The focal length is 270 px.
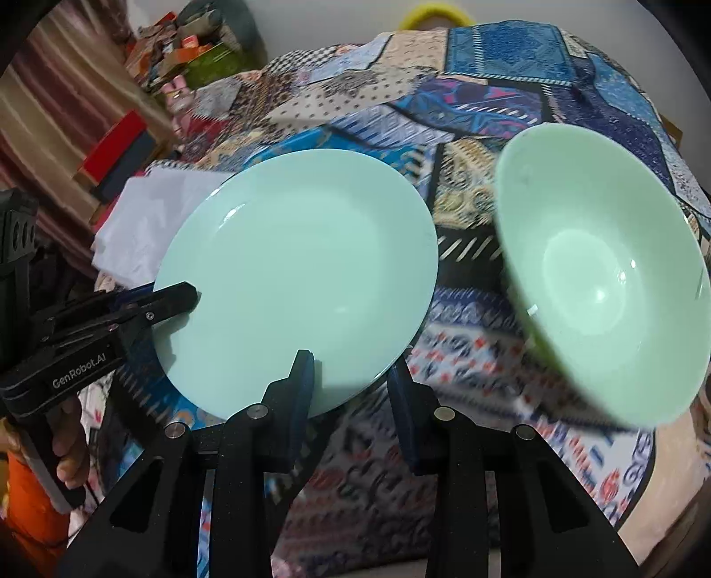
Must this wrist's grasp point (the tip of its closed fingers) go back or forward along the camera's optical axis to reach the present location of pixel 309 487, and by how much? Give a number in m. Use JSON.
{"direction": "back", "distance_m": 0.021}

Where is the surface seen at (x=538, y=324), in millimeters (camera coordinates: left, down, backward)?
(-59, 9, -69)

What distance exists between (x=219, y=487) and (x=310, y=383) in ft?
0.200

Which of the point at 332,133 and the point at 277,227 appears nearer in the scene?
the point at 277,227

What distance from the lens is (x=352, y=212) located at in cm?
15.9

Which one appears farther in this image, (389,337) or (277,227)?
(277,227)

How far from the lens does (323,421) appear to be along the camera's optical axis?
0.406ft

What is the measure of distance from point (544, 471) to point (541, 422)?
1.73 inches

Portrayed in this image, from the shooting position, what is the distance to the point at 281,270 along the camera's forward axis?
159 millimetres

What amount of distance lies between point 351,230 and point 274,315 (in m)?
0.065

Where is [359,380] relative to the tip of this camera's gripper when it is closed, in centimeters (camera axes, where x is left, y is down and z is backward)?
(-0.4, 0.0, 1.5)

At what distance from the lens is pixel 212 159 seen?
0.468 meters

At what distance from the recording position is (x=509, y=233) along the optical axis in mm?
87

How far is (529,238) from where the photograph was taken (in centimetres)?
11.9

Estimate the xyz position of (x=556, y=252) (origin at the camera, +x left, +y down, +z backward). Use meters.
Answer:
(-0.116, -0.024, -0.119)

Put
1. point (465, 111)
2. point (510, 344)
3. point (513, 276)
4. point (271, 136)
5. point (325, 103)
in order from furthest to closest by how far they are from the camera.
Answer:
point (271, 136), point (325, 103), point (465, 111), point (510, 344), point (513, 276)

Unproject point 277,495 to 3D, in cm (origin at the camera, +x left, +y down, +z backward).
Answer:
(3.6, 10.3, -11.0)

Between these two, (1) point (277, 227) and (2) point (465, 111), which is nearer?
(1) point (277, 227)

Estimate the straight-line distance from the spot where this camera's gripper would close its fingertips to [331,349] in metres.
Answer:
0.014

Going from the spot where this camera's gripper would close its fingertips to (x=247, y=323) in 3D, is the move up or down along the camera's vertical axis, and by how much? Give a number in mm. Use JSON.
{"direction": "up", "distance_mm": 20}

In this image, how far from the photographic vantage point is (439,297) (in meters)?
0.132

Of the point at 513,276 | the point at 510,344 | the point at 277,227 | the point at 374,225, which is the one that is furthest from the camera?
the point at 277,227

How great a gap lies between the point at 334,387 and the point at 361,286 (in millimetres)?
53

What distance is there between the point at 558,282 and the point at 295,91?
77.2 cm

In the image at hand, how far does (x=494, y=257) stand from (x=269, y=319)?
126 mm

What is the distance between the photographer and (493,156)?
15.2cm

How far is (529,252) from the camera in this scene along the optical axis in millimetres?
119
